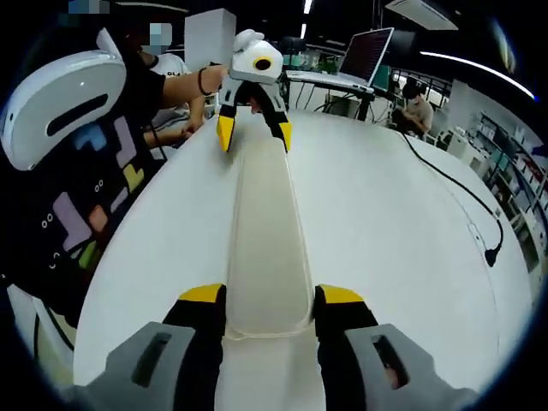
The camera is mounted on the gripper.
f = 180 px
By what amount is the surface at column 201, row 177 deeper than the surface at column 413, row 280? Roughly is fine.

10 cm

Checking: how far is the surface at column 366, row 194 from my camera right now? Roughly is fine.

23 cm

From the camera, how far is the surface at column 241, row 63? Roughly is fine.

20 cm

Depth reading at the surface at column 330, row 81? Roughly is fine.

40 cm

